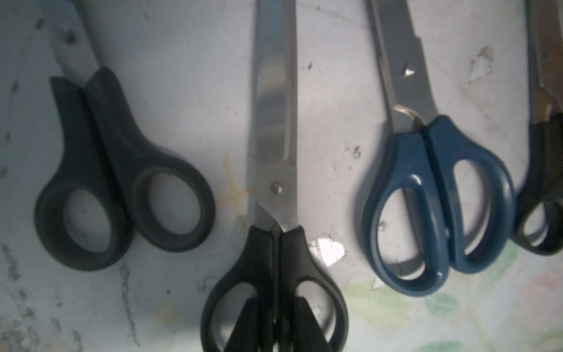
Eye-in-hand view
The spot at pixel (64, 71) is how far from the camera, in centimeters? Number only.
6.8
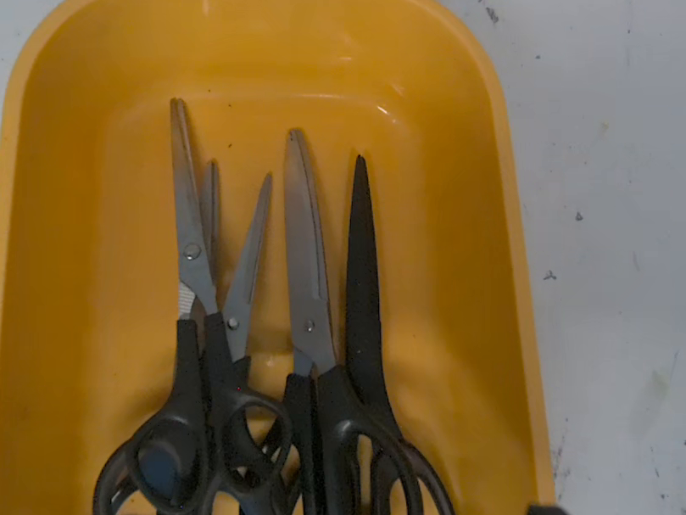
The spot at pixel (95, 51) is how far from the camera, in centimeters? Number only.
20.3
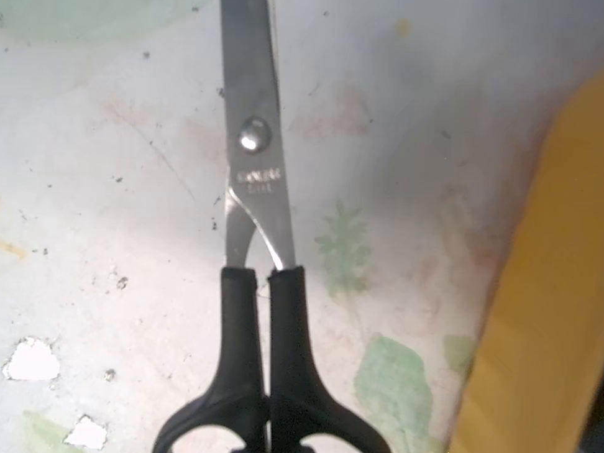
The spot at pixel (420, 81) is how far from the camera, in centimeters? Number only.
17.0
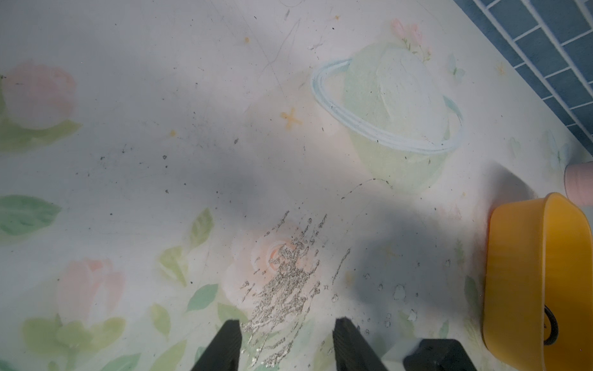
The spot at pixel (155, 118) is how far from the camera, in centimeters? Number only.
17.3
